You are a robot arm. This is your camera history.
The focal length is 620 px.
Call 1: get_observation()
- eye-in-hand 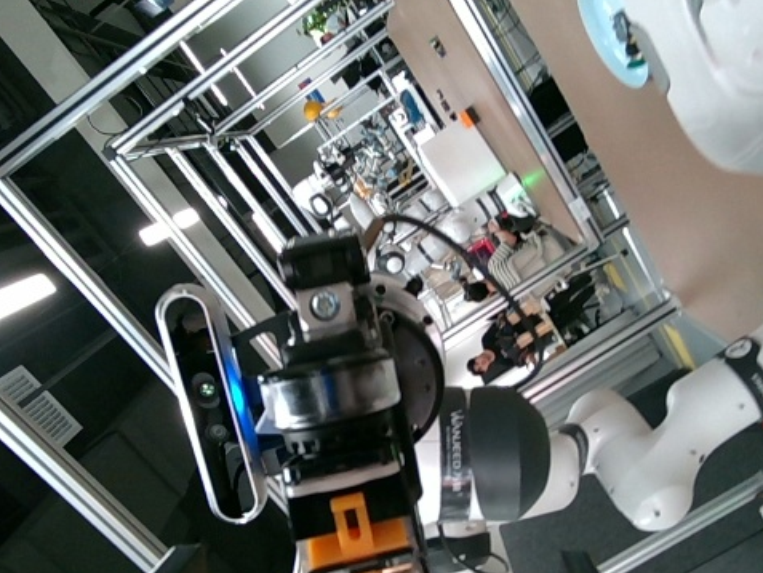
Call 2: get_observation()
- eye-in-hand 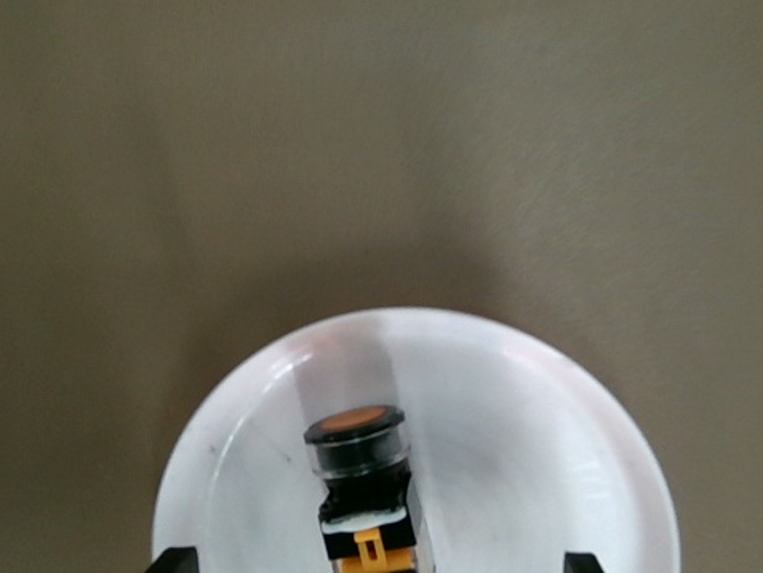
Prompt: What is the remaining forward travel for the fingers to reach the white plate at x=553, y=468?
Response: Estimated 5.6 cm.

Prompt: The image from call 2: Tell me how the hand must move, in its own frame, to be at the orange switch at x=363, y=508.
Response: 0.8 cm to the left, 0.8 cm up and 2.1 cm forward, relative to the hand.

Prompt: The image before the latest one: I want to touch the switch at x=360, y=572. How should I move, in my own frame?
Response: Head 0.9 cm to the left, 1.1 cm down and 1.9 cm forward.

